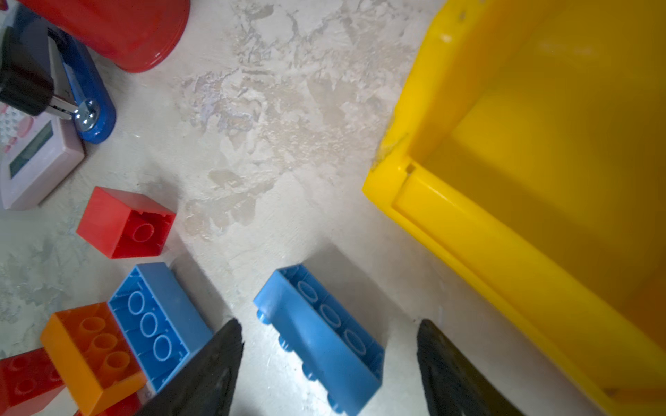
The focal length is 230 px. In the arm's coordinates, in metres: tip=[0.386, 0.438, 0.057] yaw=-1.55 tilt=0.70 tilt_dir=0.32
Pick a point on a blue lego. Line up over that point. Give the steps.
Blue lego: at (341, 354)
Going straight down, the gripper lands at: (332, 337)
Error right in the image ≈ 0.004 m
Error up in the image ≈ -0.005 m
Image right, in the arm's axes = (cos(yaw), sin(yaw)) = (cos(-1.55), sin(-1.55)) = (0.021, -1.000)
Image up, in the arm's axes = (-sin(yaw), cos(yaw)) = (1.000, 0.021)
Move = error right × image right + error up × image up = 0.004 × (0.021, -1.000) + (-0.005) × (1.000, 0.021) = (-0.005, -0.004) m
Target = tip + move = (0.386, 0.438) + (-0.005, -0.004) = (0.381, 0.434) m
Distance to move = √((-0.005)² + (-0.004)²) = 0.006 m
Lined up to begin with (within 0.02 m)? 0.006 < 0.02, so yes
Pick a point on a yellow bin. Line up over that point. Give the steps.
Yellow bin: at (519, 171)
Going straight down, the gripper lands at: (332, 337)
Error right in the image ≈ 0.089 m
Error up in the image ≈ 0.071 m
Image right, in the arm's axes = (cos(yaw), sin(yaw)) = (cos(-1.55), sin(-1.55)) = (0.021, -1.000)
Image up, in the arm's axes = (-sin(yaw), cos(yaw)) = (1.000, 0.021)
Move = error right × image right + error up × image up = 0.089 × (0.021, -1.000) + 0.071 × (1.000, 0.021) = (0.073, -0.088) m
Target = tip + move = (0.386, 0.438) + (0.073, -0.088) = (0.459, 0.350) m
Distance to move = √(0.073² + (-0.088)²) = 0.114 m
Lined up to begin with (within 0.02 m)? 0.114 ≥ 0.02, so no
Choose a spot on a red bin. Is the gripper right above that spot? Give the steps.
Red bin: at (133, 31)
Going straight down, the gripper lands at: (332, 337)
Error right in the image ≈ -0.158 m
Error up in the image ≈ 0.187 m
Image right, in the arm's axes = (cos(yaw), sin(yaw)) = (cos(-1.55), sin(-1.55)) = (0.021, -1.000)
Image up, in the arm's axes = (-sin(yaw), cos(yaw)) = (1.000, 0.021)
Move = error right × image right + error up × image up = -0.158 × (0.021, -1.000) + 0.187 × (1.000, 0.021) = (0.184, 0.162) m
Target = tip + move = (0.386, 0.438) + (0.184, 0.162) = (0.570, 0.600) m
Distance to move = √(0.184² + 0.162²) = 0.245 m
Lined up (within 0.02 m)? 0.245 ≥ 0.02, so no
